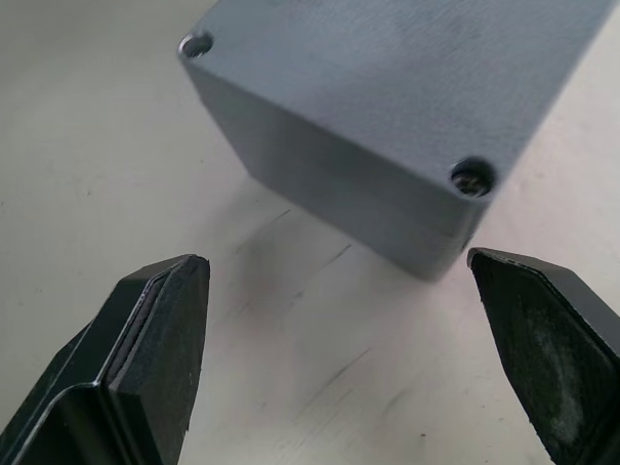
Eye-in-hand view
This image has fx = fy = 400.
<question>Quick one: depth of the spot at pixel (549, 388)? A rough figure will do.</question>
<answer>7 cm</answer>
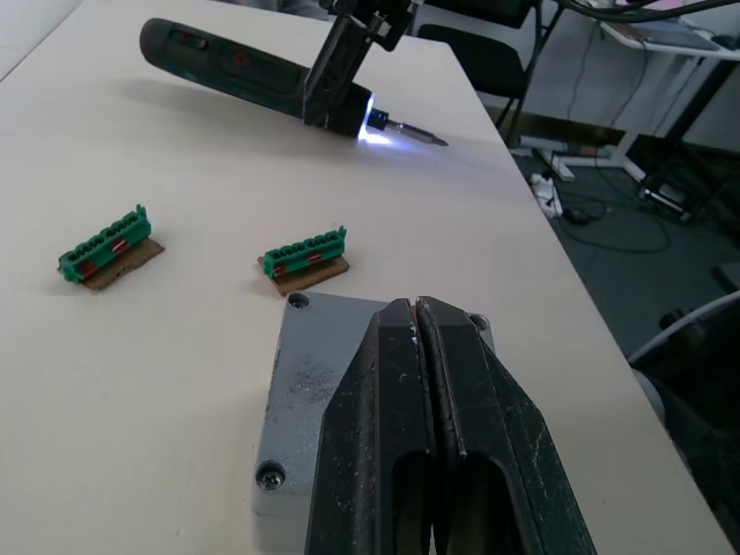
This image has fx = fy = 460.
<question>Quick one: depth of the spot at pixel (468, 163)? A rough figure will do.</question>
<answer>34 cm</answer>
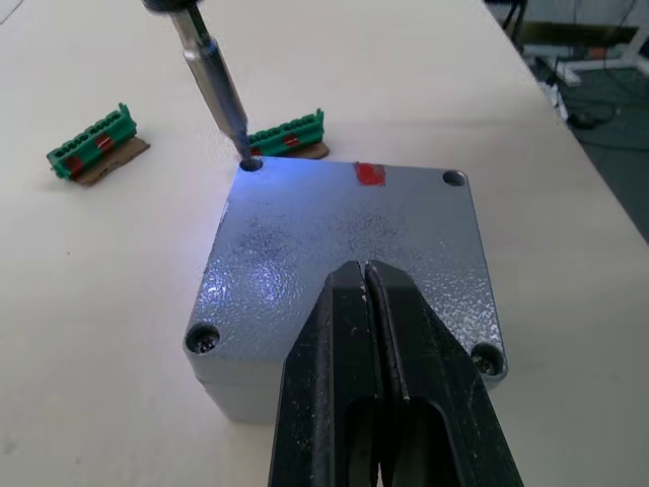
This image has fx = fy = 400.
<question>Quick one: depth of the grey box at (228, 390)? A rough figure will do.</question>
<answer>11 cm</answer>
